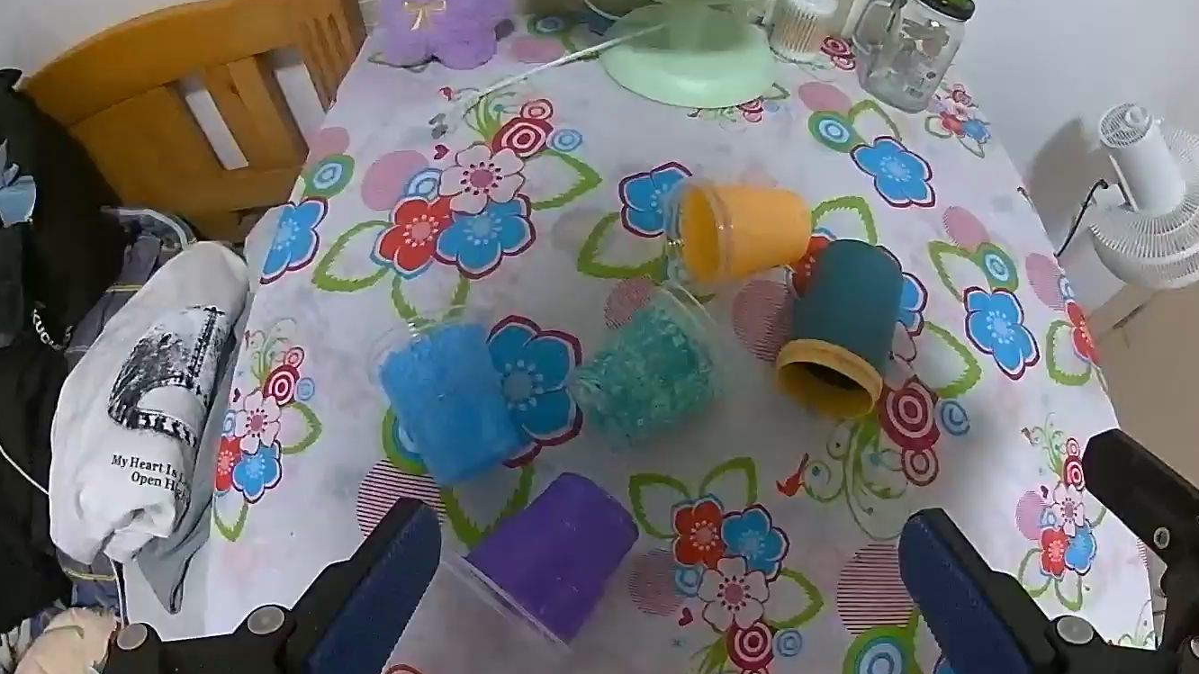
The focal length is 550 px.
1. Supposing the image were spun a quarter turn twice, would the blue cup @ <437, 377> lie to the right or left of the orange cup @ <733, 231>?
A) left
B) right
B)
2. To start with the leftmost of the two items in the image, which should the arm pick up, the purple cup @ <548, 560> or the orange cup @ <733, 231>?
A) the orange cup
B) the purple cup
B)
